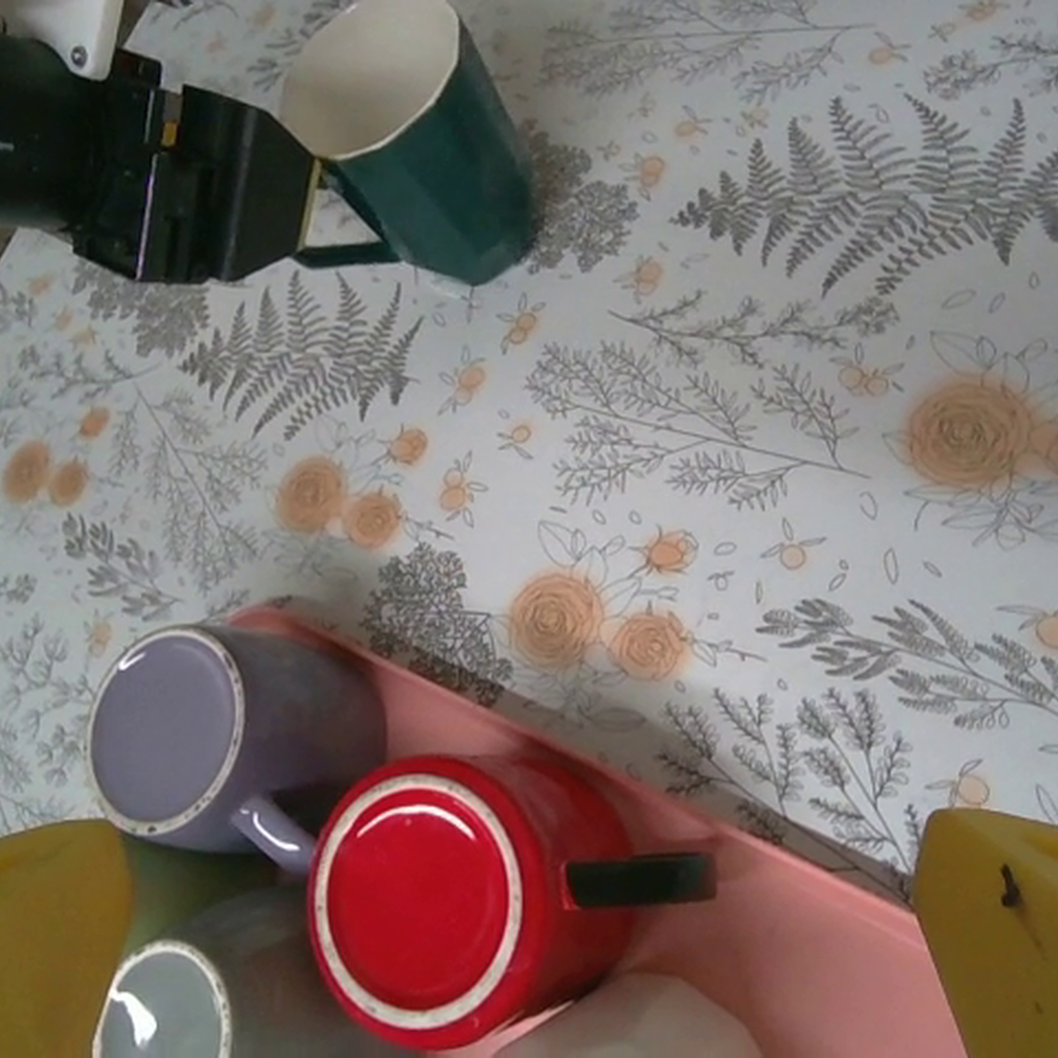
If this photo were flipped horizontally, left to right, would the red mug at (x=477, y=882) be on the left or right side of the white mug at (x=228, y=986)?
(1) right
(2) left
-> 2
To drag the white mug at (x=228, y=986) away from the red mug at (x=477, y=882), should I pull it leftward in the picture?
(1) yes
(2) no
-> 1
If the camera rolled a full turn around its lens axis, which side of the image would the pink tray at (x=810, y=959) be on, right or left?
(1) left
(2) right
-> 2
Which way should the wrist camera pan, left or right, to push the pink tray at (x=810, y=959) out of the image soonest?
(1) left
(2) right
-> 1
